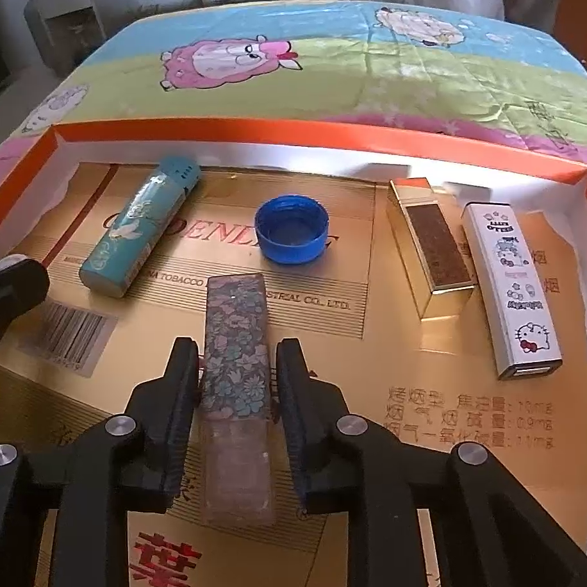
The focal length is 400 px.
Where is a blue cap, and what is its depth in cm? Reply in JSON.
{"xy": [291, 229], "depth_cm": 16.4}
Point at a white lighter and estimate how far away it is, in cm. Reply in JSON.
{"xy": [512, 289], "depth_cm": 12.2}
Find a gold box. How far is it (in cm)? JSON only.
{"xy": [430, 251], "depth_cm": 13.2}
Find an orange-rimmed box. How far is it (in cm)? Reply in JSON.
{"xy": [312, 129], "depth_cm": 17.3}
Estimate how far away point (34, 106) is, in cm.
181.8
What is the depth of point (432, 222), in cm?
14.1
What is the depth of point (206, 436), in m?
0.10
